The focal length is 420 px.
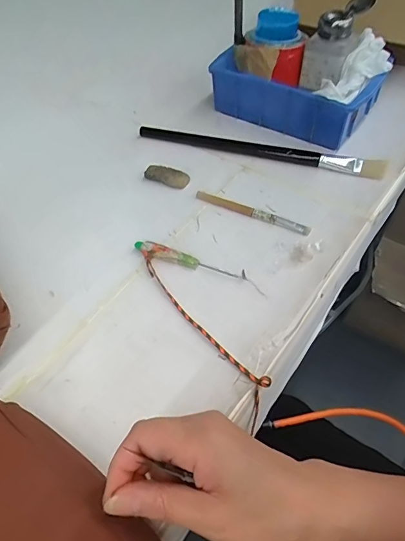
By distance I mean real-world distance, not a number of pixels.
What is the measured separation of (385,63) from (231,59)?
19.6 cm

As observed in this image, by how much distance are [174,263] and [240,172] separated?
0.159 m

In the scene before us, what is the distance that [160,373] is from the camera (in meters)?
0.344

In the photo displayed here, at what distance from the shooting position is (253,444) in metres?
0.250

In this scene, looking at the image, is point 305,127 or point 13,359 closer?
point 13,359

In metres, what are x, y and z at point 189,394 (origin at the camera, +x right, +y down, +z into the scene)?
(-0.010, 0.098, 0.331)

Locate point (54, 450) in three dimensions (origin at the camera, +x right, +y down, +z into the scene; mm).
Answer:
(-94, 114, 266)

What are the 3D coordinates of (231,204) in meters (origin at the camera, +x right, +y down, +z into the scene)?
(0.032, -0.071, 0.455)

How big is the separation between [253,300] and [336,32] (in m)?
0.348

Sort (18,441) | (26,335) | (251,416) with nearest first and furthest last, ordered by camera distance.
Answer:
(18,441) < (251,416) < (26,335)

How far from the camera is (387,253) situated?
921mm

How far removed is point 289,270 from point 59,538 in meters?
0.277

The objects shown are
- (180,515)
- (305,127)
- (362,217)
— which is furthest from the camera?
(305,127)

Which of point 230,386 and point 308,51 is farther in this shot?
point 308,51

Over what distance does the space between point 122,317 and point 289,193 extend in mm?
244

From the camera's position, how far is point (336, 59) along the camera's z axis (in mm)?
500

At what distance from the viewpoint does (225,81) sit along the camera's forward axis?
54.0cm

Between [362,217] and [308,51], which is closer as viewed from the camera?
[362,217]

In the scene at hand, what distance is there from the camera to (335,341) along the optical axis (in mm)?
1270

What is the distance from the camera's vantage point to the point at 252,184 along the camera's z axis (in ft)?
1.582

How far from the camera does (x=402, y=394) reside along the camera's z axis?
1.278m

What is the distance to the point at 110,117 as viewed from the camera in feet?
1.945

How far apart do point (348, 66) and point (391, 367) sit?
998 mm
